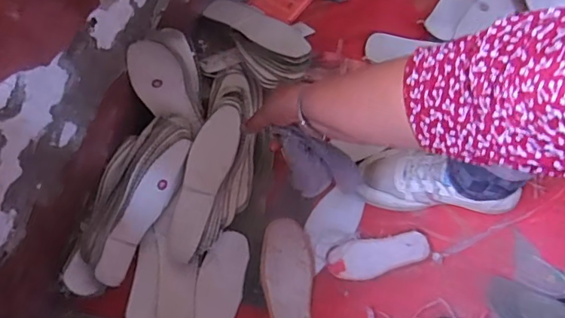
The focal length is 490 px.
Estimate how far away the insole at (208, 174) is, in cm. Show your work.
Endpoints: (234, 107), (172, 256)
Physical size ≈ 22.9 cm
Size in pixels = sqrt((234 - 172)^2 + (256 - 107)^2) = 161 px
Distance from the camera = focal length * physical size / size in pixels = 490 * 22.9 / 161 = 69.7 cm
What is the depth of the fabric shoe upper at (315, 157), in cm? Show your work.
Endpoints: (271, 128), (356, 191)
Physical size ≈ 13.4 cm
Size in pixels = sqrt((356 - 271)^2 + (191 - 128)^2) = 106 px
Distance from the camera = focal length * physical size / size in pixels = 490 * 13.4 / 106 = 61.9 cm
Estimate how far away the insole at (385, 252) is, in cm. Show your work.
Endpoints: (327, 266), (431, 251)
Physical size ≈ 15.4 cm
Size in pixels = sqrt((431 - 327)^2 + (266 - 251)^2) = 105 px
Distance from the camera = focal length * physical size / size in pixels = 490 * 15.4 / 105 = 71.9 cm
